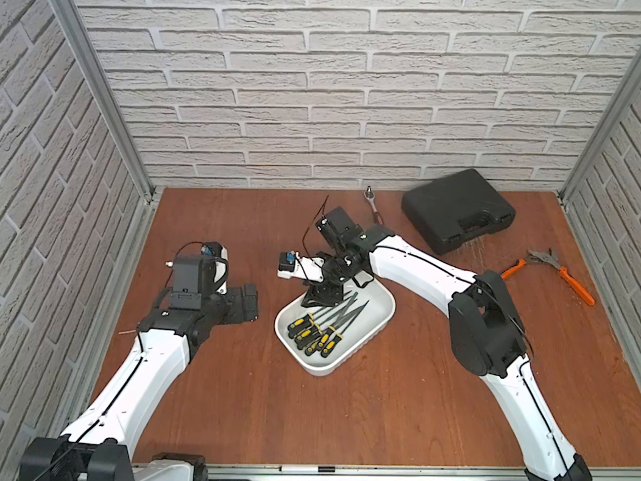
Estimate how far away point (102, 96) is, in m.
1.007
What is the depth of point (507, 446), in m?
0.822
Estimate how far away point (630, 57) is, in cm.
96.5
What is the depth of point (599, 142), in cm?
109.7
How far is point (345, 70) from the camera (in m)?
0.991
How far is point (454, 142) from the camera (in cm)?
115.1
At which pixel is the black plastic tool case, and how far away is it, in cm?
(449, 213), 113.9 cm
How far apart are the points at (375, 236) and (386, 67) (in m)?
0.440
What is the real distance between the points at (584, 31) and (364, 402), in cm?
88.8
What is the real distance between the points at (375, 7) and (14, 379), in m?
0.956
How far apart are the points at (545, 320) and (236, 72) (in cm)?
89.3
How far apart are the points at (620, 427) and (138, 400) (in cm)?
86.6
